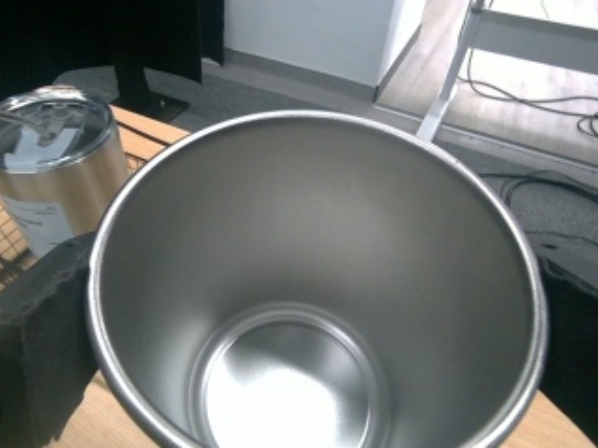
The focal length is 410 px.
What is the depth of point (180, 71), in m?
1.55
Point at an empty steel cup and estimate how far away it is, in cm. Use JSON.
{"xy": [311, 280], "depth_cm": 12.1}
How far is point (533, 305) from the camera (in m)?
0.07
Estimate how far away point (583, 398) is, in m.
0.07
